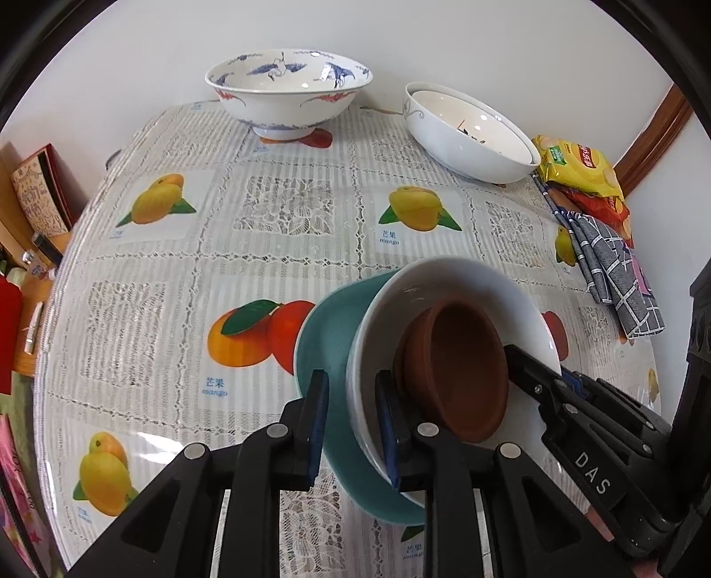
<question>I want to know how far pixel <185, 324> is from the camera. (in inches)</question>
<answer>6.4</answer>
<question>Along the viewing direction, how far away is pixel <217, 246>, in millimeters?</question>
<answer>189</answer>
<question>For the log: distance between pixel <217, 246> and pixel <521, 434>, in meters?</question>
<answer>0.240</answer>
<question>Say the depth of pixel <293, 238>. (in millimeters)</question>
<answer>204</answer>
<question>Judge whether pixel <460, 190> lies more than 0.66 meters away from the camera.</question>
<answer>no</answer>
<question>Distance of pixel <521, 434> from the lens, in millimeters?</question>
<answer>119</answer>
